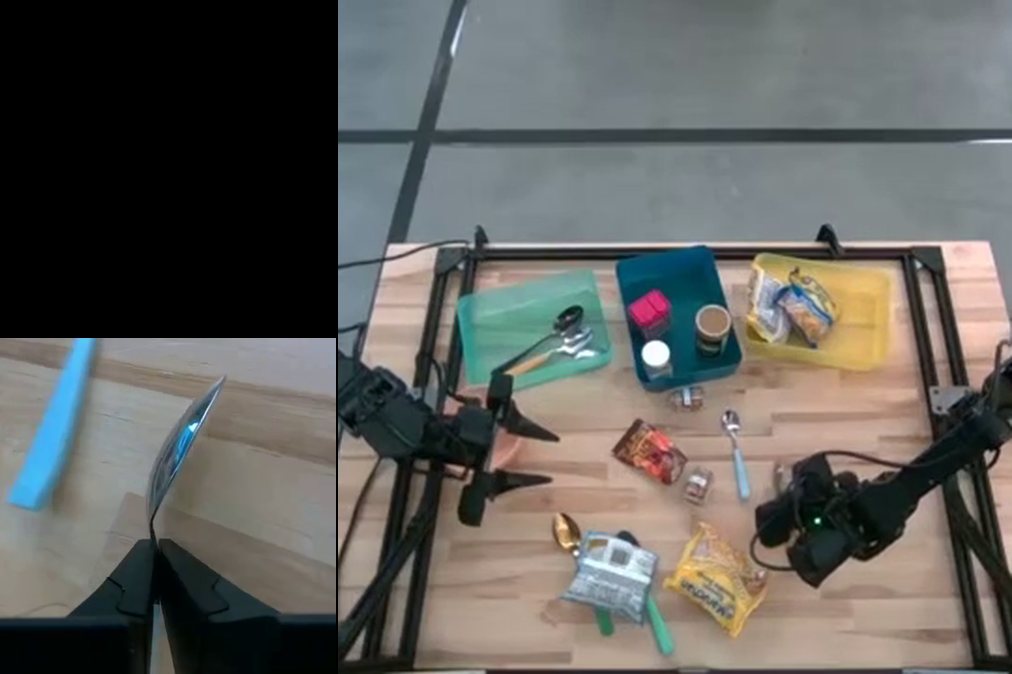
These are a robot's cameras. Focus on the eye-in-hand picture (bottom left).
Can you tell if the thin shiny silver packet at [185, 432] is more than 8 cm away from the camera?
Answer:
Yes.
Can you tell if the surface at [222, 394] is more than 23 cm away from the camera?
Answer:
No.
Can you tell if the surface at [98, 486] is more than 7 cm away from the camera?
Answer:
Yes.
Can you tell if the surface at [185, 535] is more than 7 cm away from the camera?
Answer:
Yes.
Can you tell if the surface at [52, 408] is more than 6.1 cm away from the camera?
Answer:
Yes.
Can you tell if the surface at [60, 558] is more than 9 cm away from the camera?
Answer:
Yes.
